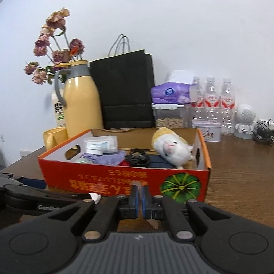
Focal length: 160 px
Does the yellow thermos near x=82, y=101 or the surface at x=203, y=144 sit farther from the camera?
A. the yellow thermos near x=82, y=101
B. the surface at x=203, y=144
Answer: A
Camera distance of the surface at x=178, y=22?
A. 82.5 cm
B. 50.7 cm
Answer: B
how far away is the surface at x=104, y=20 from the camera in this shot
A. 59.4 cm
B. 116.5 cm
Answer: A
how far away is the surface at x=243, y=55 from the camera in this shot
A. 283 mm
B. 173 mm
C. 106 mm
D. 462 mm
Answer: D
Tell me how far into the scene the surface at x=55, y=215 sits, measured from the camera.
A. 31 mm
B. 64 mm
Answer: B
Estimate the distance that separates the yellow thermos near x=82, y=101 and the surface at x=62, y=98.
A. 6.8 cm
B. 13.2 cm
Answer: A
